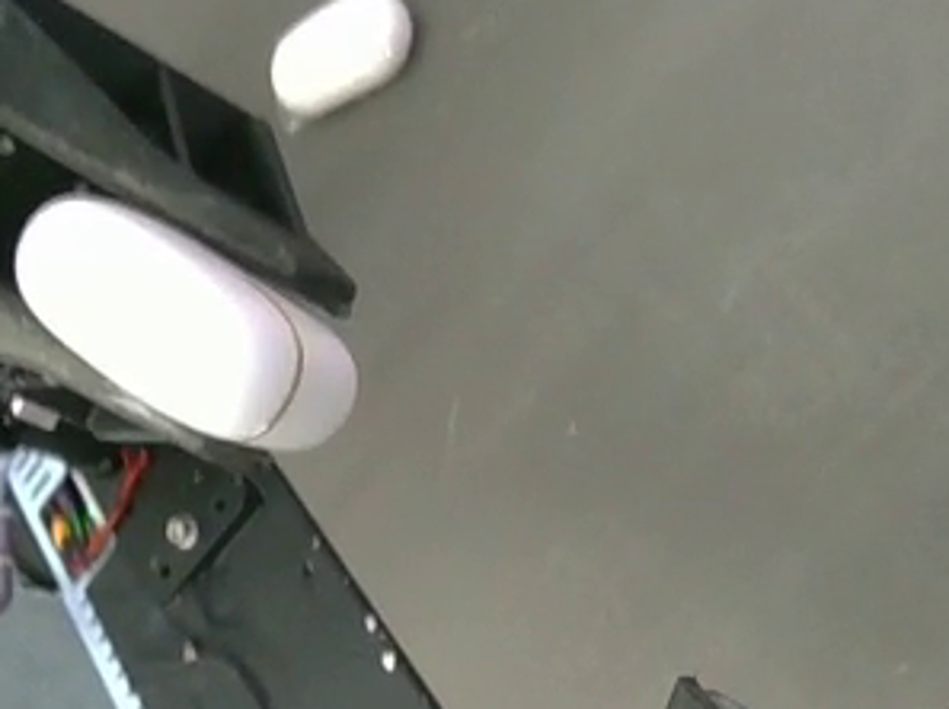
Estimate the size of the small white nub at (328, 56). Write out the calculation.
Real size ~ 6.5 cm
Edges: (273, 84), (410, 15)
Size in pixels = sqrt((410 - 273)**2 + (84 - 15)**2) = 153 px
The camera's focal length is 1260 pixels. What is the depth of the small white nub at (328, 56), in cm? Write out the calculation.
Depth = focal length * real size / size in pixels = 1260 * 6.5 / 153 = 53.5 cm
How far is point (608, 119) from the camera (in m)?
0.448
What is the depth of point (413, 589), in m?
0.469
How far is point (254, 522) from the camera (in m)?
0.524
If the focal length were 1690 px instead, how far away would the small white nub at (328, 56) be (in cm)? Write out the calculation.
Depth = focal length * real size / size in pixels = 1690 * 6.5 / 153 = 71.8 cm
